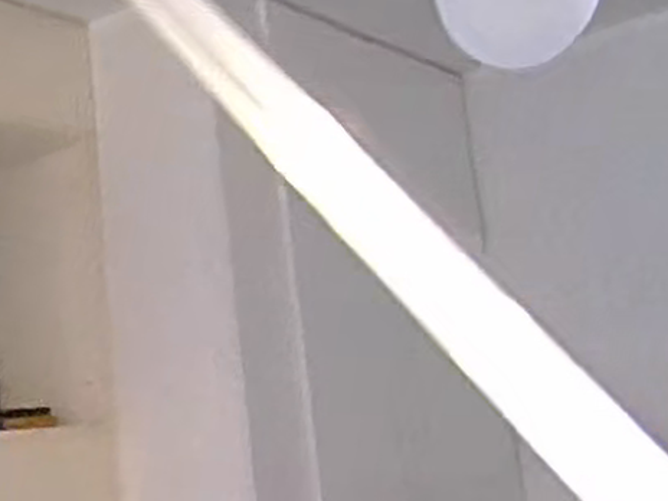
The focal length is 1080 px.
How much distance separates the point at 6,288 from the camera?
198.3 cm

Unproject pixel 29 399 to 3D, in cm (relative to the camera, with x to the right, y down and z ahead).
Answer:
(-54.0, 26.5, 190.4)

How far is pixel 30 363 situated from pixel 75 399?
11.2 cm

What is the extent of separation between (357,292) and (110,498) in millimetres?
904

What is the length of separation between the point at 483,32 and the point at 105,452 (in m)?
1.063

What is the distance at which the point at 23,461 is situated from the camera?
1.736 m

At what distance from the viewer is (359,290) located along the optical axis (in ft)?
7.927

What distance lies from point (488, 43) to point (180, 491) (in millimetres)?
1006

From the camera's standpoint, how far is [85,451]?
174.9 cm

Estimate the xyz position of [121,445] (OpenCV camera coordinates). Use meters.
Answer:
(-0.342, 0.314, 1.740)

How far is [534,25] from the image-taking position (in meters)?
0.941

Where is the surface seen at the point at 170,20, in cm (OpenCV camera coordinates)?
(-2.8, -3.9, 18.0)

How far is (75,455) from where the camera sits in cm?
174.6

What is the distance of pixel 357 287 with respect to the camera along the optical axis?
2422mm

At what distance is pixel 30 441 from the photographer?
5.729ft

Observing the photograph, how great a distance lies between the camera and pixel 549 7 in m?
0.931

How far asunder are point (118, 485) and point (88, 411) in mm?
195
